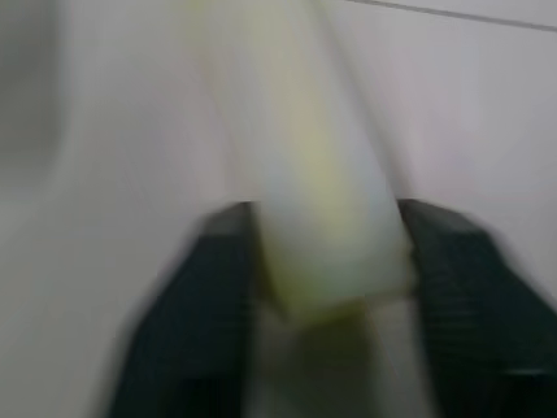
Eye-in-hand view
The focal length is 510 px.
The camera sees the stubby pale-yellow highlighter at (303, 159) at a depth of 9 centimeters.
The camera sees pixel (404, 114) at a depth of 12 centimeters.
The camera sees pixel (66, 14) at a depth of 15 centimeters.
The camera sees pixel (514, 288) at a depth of 7 centimeters.
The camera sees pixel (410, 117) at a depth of 12 centimeters.
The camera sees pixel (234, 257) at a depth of 7 centimeters.
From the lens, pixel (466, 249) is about 7 centimeters away.
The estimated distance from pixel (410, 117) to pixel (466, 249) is 5 centimeters.
